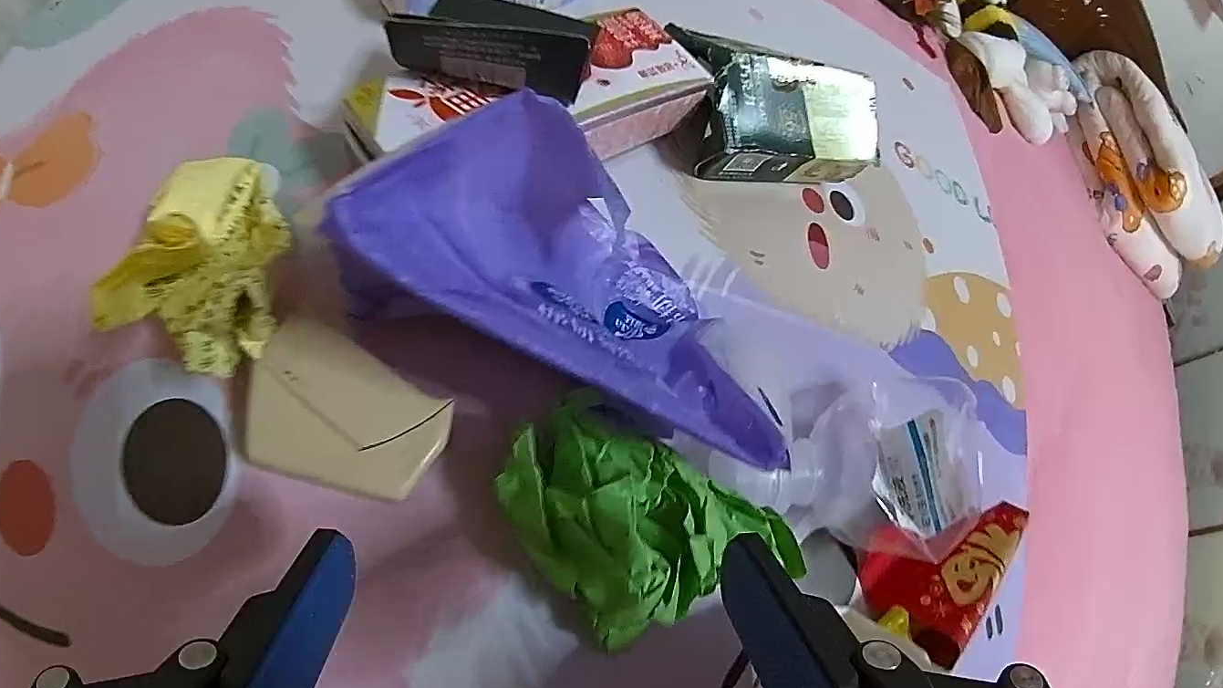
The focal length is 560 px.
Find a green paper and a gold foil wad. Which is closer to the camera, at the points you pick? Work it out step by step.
Green paper: pixel (630, 531), depth ≈ 14.6 cm
Gold foil wad: pixel (210, 284), depth ≈ 12.6 cm
Compare the depths: 12.6 < 14.6
Answer: gold foil wad
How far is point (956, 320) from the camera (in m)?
0.256
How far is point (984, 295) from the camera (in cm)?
27.3
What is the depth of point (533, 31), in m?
0.135
